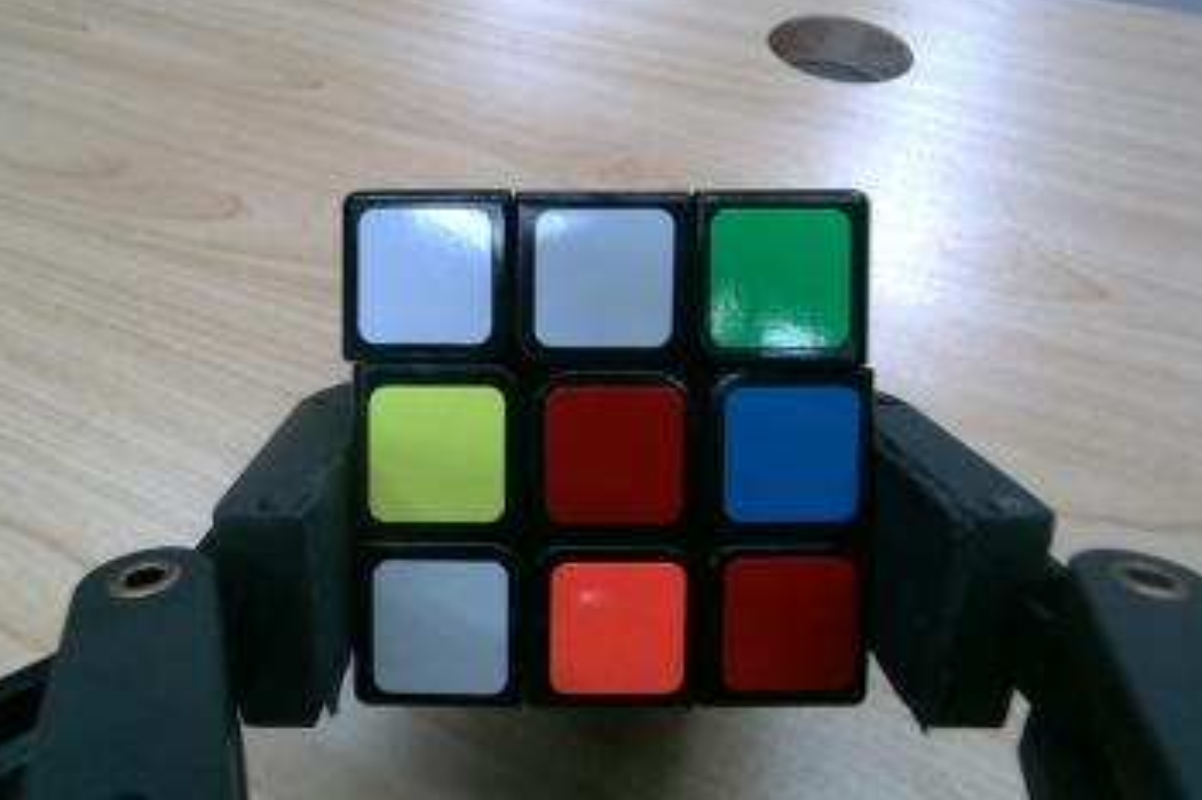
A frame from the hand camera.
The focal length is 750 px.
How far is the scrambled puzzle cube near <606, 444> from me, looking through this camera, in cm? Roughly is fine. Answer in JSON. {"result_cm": 8}
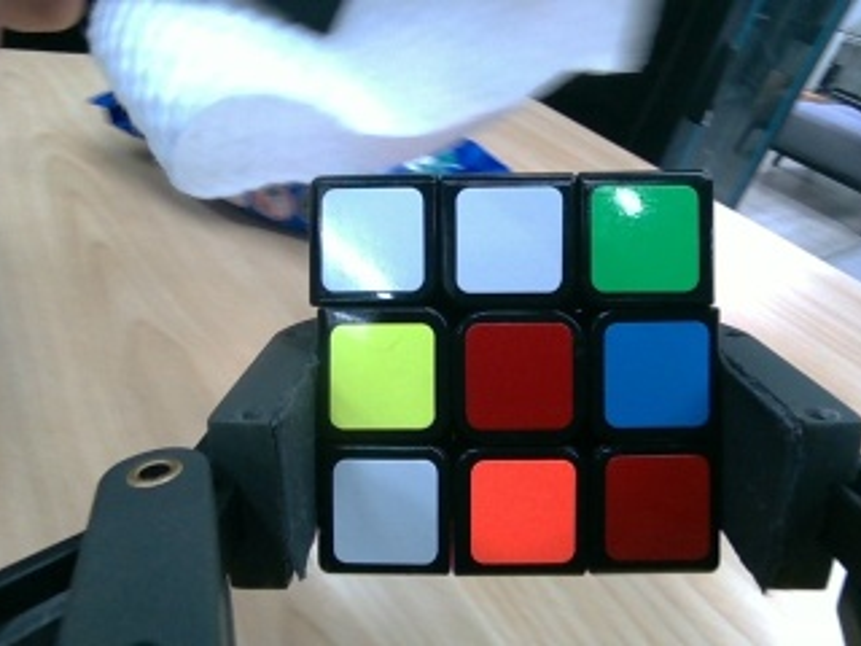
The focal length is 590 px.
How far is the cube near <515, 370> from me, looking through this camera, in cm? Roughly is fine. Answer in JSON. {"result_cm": 8}
